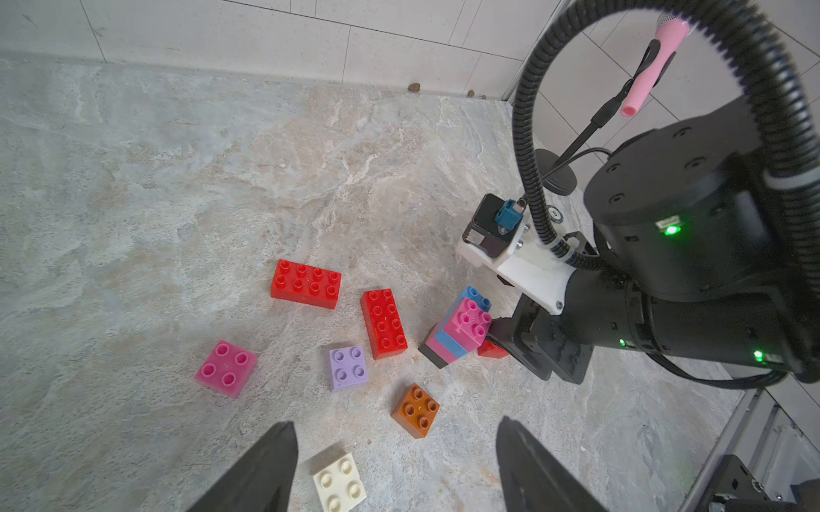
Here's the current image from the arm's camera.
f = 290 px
[request] In which direction, rightward or leftward from the camera, would a sideways sweep of the pink brick located at 223,374 bring it into contact with the orange-brown brick located at 414,413?
(1) leftward (2) rightward
[reply] 2
[request] If the pink brick located at 223,374 tows the orange-brown brick located at 414,413 behind it, which way is the pair heading in the image, left or right?
(1) left (2) right
[reply] 1
